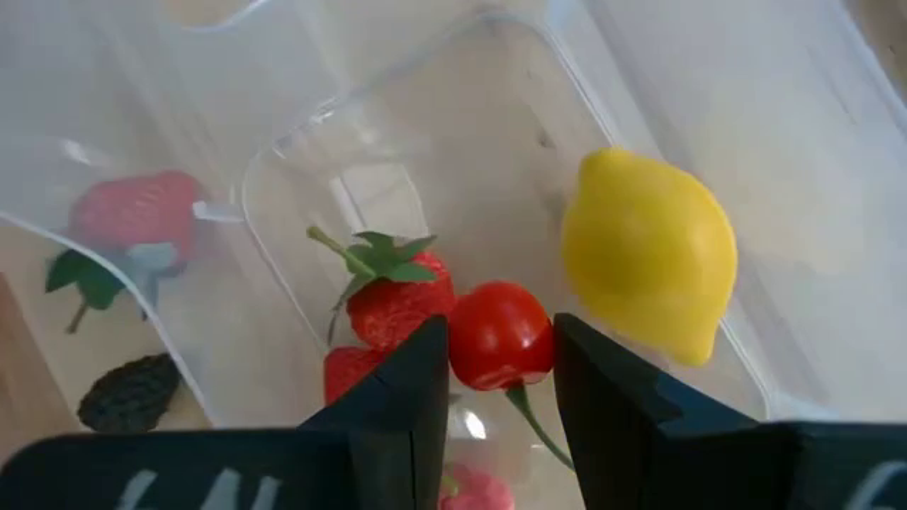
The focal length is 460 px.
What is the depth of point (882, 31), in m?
0.148
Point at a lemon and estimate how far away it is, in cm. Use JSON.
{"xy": [649, 255], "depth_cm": 11.3}
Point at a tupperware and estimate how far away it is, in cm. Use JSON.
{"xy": [794, 184], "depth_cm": 14.9}
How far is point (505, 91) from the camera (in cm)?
15.3
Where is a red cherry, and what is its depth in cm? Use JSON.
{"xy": [499, 335], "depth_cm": 10.0}
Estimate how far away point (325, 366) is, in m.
0.133
